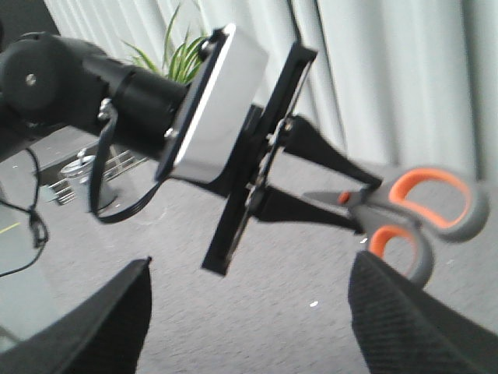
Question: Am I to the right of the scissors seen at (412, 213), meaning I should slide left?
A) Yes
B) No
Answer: B

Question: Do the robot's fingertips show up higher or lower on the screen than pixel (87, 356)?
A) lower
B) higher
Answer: B

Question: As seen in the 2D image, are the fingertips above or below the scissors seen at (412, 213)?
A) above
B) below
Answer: B

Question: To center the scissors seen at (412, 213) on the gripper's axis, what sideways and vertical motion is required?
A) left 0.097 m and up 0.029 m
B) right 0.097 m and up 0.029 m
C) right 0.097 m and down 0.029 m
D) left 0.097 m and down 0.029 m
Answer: C

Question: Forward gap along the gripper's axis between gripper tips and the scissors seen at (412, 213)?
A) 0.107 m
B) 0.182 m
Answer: A

